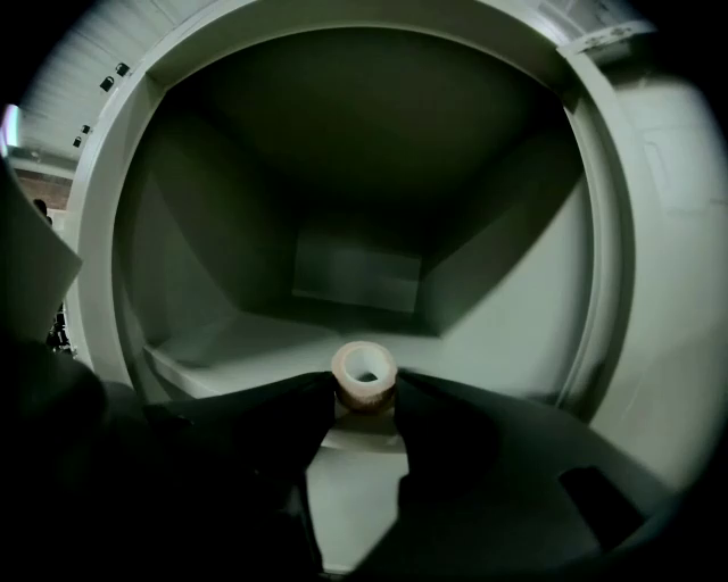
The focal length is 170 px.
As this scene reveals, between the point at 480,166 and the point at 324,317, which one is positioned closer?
the point at 480,166

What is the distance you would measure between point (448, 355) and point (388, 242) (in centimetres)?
29.9

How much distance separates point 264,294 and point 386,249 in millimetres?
296

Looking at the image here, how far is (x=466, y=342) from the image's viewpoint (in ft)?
0.598

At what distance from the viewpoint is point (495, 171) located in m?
0.136

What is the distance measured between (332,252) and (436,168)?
305mm

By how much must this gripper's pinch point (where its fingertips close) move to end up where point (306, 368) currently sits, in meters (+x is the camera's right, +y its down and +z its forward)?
(-0.043, 0.018, 0.033)

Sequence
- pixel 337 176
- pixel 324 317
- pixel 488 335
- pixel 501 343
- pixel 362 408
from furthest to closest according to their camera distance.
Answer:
pixel 324 317 > pixel 337 176 > pixel 488 335 > pixel 501 343 > pixel 362 408

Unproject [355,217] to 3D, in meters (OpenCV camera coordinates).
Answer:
(-0.021, -0.179, 0.411)

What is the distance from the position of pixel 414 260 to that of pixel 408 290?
0.252ft

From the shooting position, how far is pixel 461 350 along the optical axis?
0.191 metres

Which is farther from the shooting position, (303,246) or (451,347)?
(303,246)

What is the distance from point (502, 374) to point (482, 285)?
0.092 meters

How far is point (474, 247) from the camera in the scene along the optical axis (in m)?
0.186

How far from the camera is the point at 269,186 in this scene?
0.808 ft

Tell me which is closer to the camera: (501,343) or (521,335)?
(521,335)

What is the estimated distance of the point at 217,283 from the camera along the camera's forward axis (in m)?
0.186

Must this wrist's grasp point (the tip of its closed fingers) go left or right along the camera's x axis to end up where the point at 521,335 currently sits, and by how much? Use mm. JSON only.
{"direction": "right", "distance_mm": 129}

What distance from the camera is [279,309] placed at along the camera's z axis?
0.971 feet

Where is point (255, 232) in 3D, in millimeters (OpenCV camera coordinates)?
(-178, -93, 247)

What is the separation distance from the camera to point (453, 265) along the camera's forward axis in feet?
0.799

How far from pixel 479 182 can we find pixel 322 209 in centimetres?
35.4

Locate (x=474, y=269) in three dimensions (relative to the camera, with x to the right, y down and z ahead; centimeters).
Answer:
(13.2, -2.3, 18.3)

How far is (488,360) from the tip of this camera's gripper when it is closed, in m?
0.130

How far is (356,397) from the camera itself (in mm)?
95

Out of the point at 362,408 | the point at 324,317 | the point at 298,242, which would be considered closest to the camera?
the point at 362,408

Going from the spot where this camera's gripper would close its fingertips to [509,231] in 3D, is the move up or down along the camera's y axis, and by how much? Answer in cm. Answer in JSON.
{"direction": "up", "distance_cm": 10.6}
